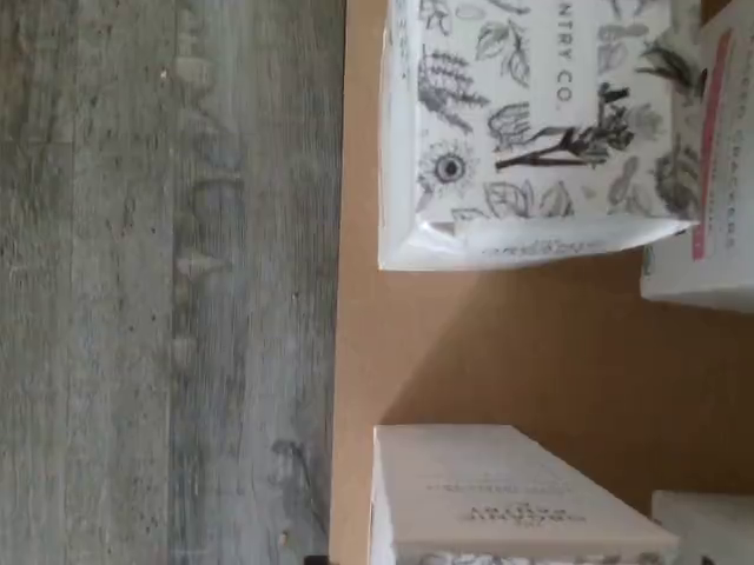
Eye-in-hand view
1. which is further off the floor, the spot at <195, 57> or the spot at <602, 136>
the spot at <602, 136>
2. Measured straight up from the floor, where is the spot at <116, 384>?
0 mm
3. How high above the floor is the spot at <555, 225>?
257 mm
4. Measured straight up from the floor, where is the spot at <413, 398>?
72 mm
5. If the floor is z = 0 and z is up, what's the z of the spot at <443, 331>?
72 mm
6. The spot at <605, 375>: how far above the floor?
78 mm
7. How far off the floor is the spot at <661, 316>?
81 mm
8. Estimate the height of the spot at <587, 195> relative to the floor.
260 mm
